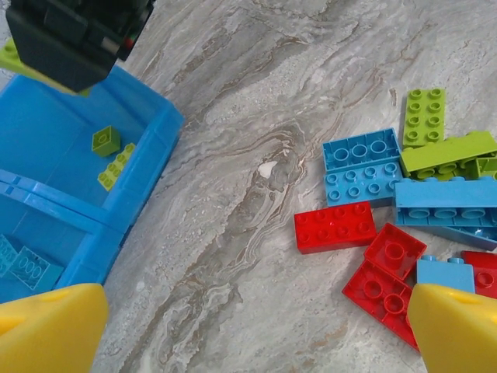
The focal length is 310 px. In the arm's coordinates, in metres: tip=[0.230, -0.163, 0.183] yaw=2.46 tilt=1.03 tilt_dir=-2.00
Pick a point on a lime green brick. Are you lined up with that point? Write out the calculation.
Lime green brick: pixel (425, 106)
Spot straight below the gripper: (343, 339)
Offset right in the picture ≈ 0.104 m
Offset up in the picture ≈ 0.190 m
Picture right, in the arm's axes = (cos(yaw), sin(yaw)) = (cos(2.46), sin(2.46)) = (-0.777, 0.630)
Picture up, in the arm's axes = (-sin(yaw), cos(yaw)) = (-0.630, -0.777)
Move = offset right × picture right + offset up × picture up = 0.104 × (-0.777, 0.630) + 0.190 × (-0.630, -0.777) = (-0.201, -0.082) m
Target = tip + move = (0.230, -0.163) + (-0.201, -0.082) = (0.029, -0.245) m
Distance to move = √((-0.201)² + (-0.082)²) = 0.217 m
Lined up (within 0.02 m)? 0.217 ≥ 0.02, so no
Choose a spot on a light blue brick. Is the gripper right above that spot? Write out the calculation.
Light blue brick: pixel (453, 273)
Spot straight below the gripper: (343, 339)
Offset right in the picture ≈ 0.079 m
Offset up in the picture ≈ 0.033 m
Picture right, in the arm's axes = (cos(yaw), sin(yaw)) = (cos(2.46), sin(2.46)) = (-0.777, 0.630)
Picture up, in the arm's axes = (-sin(yaw), cos(yaw)) = (-0.630, -0.777)
Move = offset right × picture right + offset up × picture up = 0.079 × (-0.777, 0.630) + 0.033 × (-0.630, -0.777) = (-0.082, 0.024) m
Target = tip + move = (0.230, -0.163) + (-0.082, 0.024) = (0.148, -0.139) m
Distance to move = √((-0.082)² + 0.024²) = 0.085 m
Lined up (within 0.02 m)? 0.085 ≥ 0.02, so no
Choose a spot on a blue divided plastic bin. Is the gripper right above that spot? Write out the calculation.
Blue divided plastic bin: pixel (56, 207)
Spot straight below the gripper: (343, 339)
Offset right in the picture ≈ -0.226 m
Offset up in the picture ≈ 0.107 m
Picture right, in the arm's axes = (cos(yaw), sin(yaw)) = (cos(2.46), sin(2.46)) = (-0.777, 0.630)
Picture up, in the arm's axes = (-sin(yaw), cos(yaw)) = (-0.630, -0.777)
Move = offset right × picture right + offset up × picture up = -0.226 × (-0.777, 0.630) + 0.107 × (-0.630, -0.777) = (0.108, -0.226) m
Target = tip + move = (0.230, -0.163) + (0.108, -0.226) = (0.338, -0.389) m
Distance to move = √(0.108² + (-0.226)²) = 0.250 m
Lined up (within 0.02 m)? 0.250 ≥ 0.02, so no
